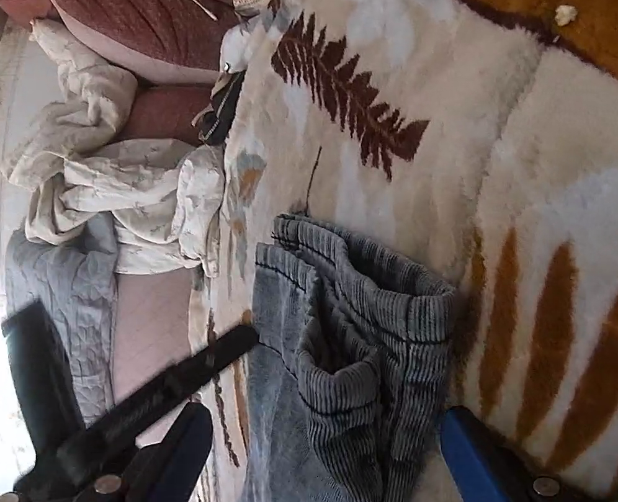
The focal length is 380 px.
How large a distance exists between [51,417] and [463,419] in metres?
0.181

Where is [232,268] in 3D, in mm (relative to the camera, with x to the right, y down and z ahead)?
(-83, 18, 411)

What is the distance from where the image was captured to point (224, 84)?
1.308 feet

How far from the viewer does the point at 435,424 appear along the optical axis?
0.113 metres

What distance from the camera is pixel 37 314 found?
163mm

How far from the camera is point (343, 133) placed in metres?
0.202

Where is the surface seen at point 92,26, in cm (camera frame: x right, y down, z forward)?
(-34.7, -37.7, 46.6)

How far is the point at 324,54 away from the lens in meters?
0.213

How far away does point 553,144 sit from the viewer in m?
0.081

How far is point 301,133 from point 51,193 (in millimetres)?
549

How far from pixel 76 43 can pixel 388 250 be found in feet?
2.371

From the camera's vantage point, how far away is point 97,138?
1.840 ft

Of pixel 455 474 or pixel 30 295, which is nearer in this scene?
pixel 455 474

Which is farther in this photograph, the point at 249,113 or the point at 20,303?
the point at 20,303

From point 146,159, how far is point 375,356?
511mm

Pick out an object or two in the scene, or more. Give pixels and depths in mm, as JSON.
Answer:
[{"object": "grey quilt", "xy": [67, 272], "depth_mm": 558}, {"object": "pants", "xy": [346, 396], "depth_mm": 118}, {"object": "blanket", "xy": [594, 179], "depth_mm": 69}]

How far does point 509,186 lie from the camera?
0.095m

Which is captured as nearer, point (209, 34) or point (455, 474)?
point (455, 474)
